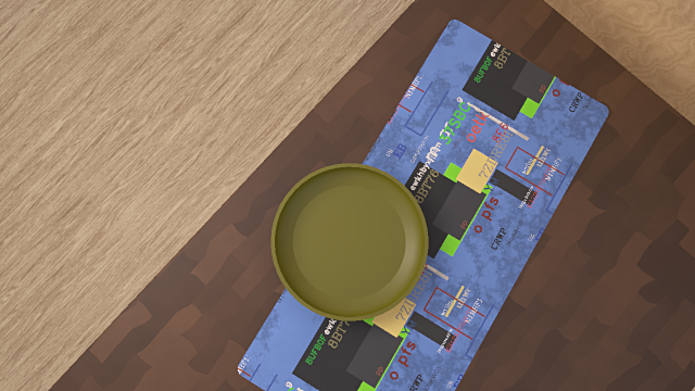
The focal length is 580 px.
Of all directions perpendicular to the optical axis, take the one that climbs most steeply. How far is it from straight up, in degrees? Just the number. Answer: 82
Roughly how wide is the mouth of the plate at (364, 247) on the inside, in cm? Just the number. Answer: 18.2
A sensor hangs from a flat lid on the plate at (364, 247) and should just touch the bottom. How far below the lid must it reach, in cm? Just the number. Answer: 2.1
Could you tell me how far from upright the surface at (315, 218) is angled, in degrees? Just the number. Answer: 90
